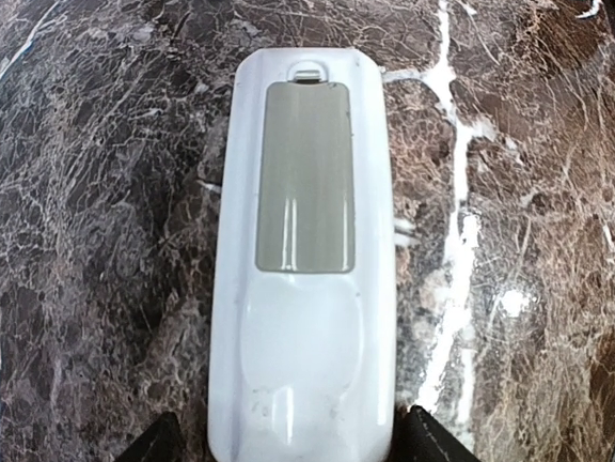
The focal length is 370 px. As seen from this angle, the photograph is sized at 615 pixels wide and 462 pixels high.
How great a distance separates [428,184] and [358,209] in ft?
0.13

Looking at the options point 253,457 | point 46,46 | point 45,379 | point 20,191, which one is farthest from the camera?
point 46,46

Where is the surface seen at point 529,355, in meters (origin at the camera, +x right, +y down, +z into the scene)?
(0.074, 0.041, 0.102)

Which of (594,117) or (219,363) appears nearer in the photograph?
(219,363)

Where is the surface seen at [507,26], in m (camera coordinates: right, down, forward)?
(0.101, -0.101, 0.145)

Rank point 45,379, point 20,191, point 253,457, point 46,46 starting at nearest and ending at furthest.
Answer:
point 253,457 → point 45,379 → point 20,191 → point 46,46

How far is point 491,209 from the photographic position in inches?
4.58

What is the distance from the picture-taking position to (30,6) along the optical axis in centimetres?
15.9

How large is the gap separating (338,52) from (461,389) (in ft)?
0.37

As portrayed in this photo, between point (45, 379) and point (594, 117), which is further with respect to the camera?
point (594, 117)

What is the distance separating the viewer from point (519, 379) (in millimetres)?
100

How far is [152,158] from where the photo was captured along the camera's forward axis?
12.2cm

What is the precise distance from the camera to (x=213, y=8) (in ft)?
0.48

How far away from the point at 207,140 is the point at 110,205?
0.138ft

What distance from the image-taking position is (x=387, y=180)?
10.0 cm

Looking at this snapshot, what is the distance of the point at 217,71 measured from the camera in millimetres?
133

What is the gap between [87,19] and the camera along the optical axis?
0.15m

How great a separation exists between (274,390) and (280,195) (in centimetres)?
4.9

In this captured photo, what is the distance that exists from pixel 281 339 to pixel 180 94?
10.1 cm

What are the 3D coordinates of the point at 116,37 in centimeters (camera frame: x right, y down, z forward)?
(-9.0, -9.3, 14.2)

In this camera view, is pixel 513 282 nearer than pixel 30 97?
Yes

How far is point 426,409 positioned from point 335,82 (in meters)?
0.10

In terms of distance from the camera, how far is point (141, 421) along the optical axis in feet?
0.31
